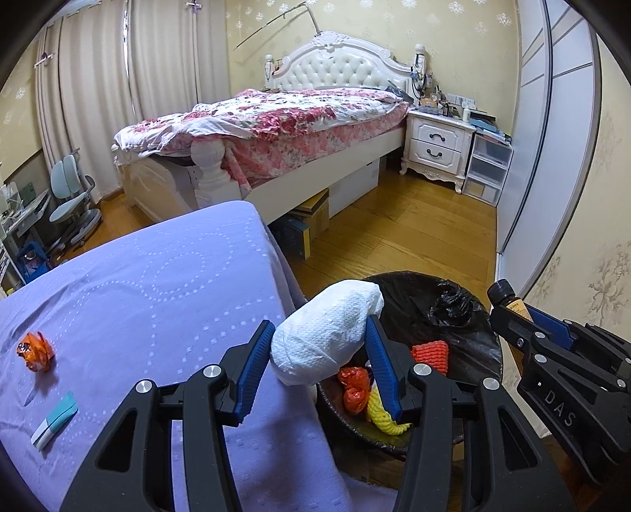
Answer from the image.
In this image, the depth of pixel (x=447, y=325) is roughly 33.6 centimetres.
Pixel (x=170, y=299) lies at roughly 17.4 centimetres from the camera.
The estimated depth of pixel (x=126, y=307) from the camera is 16.9 centimetres.
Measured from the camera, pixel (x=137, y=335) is 14.8 centimetres away.
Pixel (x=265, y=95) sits 185.7 centimetres from the camera.
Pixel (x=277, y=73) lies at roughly 221.0 centimetres from the camera.
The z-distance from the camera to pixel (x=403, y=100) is 151.3 centimetres.
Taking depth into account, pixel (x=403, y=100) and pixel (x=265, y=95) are 126.8 centimetres apart.
